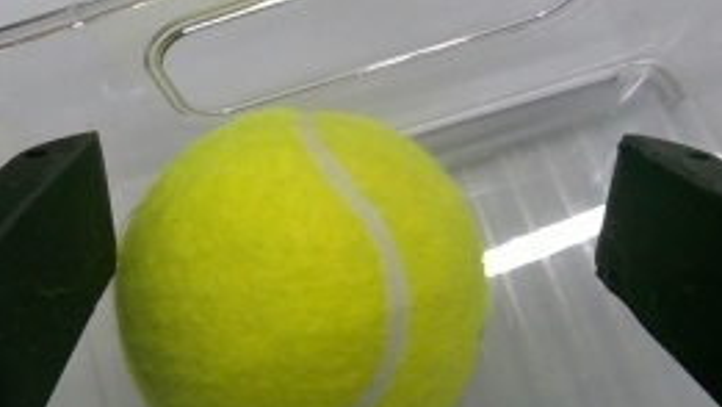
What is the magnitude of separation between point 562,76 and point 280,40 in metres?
0.078

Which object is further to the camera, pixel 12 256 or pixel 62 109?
pixel 62 109

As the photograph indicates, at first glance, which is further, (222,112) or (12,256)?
(222,112)

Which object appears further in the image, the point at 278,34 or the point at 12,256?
the point at 278,34

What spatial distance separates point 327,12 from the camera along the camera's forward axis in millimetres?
175

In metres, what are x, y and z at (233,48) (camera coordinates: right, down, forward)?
(-0.037, -0.045, 0.173)

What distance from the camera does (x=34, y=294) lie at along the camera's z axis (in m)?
0.073

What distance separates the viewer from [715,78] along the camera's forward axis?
0.518 feet

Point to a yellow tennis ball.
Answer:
[302,300]

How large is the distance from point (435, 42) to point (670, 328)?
10.4 cm

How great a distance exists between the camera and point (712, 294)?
0.080 m

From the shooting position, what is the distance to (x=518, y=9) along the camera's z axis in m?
0.169

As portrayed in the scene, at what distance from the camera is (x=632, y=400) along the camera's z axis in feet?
0.437

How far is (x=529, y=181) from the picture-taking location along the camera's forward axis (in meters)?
0.152

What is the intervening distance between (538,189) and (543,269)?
0.020 metres

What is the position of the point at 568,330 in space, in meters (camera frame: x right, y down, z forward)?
(0.047, 0.029, 0.139)

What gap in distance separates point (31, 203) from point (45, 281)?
0.010m

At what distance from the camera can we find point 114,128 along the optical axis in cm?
17.1
